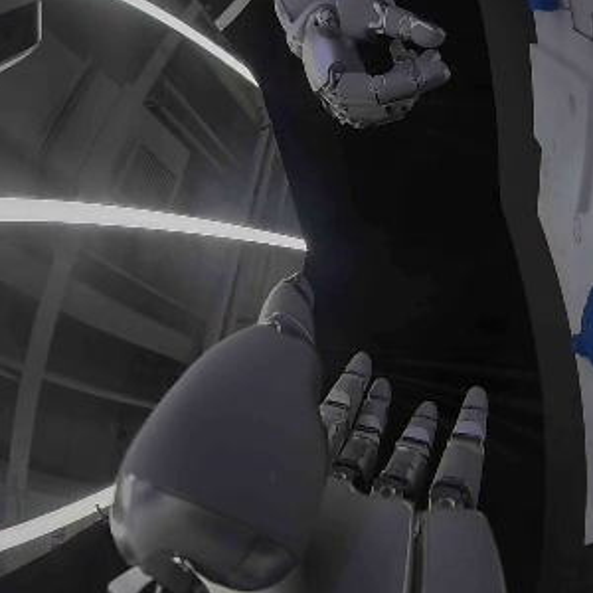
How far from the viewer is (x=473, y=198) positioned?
3.429 ft

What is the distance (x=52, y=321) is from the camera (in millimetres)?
1590

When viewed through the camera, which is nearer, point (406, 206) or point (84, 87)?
point (406, 206)

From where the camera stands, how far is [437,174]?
114.2cm

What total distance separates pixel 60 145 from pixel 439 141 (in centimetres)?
291.3

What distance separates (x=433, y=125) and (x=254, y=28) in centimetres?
102.0

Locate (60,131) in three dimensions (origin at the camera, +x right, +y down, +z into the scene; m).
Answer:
(-2.127, -1.268, 1.736)

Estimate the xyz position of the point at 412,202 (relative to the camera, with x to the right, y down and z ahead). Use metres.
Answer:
(0.592, -0.385, 1.301)

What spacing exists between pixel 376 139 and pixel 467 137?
471 mm

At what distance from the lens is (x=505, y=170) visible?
45.8 cm

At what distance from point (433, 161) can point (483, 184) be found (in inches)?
9.68

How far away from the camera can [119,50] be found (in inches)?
75.63

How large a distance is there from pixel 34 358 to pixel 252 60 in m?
2.304

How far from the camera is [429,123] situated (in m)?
1.076

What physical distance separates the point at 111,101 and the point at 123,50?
45.1 cm

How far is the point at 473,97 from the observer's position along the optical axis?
2.904ft

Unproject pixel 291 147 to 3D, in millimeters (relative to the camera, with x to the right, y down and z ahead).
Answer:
(-24, -810, 1747)

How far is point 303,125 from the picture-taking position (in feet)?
5.145

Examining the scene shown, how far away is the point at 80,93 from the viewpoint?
1.816 meters
